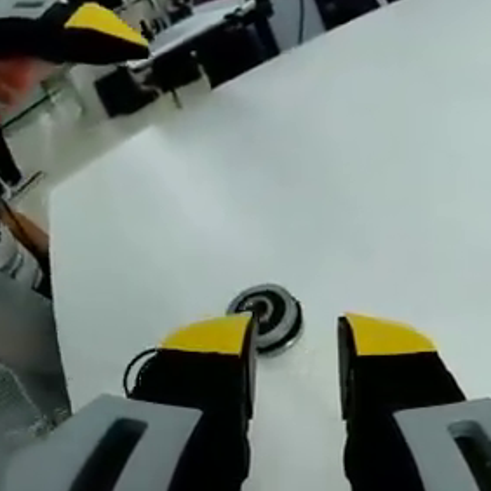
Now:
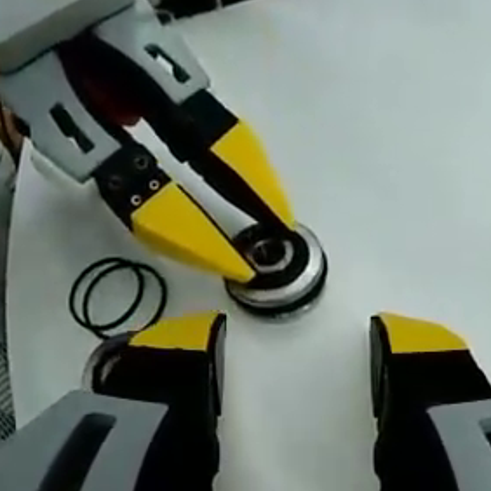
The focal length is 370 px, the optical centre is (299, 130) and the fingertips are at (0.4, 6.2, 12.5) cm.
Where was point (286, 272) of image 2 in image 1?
[269, 321]
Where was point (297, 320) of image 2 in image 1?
[282, 354]
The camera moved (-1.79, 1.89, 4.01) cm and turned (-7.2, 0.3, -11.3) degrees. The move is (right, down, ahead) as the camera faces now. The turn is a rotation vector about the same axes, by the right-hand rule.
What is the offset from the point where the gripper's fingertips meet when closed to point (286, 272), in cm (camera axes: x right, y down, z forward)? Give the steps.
Match in image 1: (269, 321)
Lens distortion: too large to triangulate
Depth by eye ≈ 13.1 cm
Right of the camera ≈ -0.5 cm
Down from the camera ≈ 5.3 cm
Offset = (right, down, depth) − fingertips = (-0.5, 5.3, 13.1) − (0.4, 6.2, 12.5) = (-0.9, -0.9, 0.6) cm
Between the fingers? maybe
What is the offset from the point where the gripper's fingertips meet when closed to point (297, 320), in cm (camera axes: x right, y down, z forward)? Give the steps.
Match in image 1: (282, 354)
Lens distortion: too large to triangulate
Depth by eye ≈ 13.4 cm
Right of the camera ≈ -0.1 cm
Down from the camera ≈ 7.6 cm
Offset = (right, down, depth) − fingertips = (-0.1, 7.6, 13.4) − (0.4, 6.2, 12.5) = (-0.5, 1.4, 0.9) cm
Between the fingers? maybe
